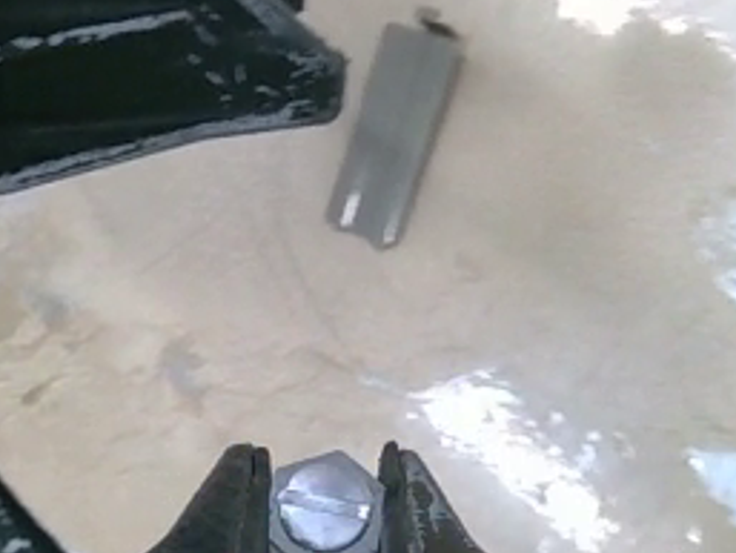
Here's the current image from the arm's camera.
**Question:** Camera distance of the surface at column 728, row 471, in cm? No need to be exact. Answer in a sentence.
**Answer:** The surface at column 728, row 471 sits about 25cm away.

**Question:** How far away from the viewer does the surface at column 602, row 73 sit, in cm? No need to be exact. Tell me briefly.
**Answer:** Depth: 28cm.

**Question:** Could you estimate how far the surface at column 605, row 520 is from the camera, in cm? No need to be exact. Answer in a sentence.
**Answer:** I'd say 26cm.

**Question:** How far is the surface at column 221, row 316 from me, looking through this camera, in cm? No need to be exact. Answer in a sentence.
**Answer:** It's roughly 32cm from the lens.

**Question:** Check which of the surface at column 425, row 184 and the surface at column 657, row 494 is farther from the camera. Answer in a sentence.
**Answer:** The farther one is the surface at column 425, row 184.

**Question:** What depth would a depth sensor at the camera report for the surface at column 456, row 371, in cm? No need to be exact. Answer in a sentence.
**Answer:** Its depth is about 28cm.

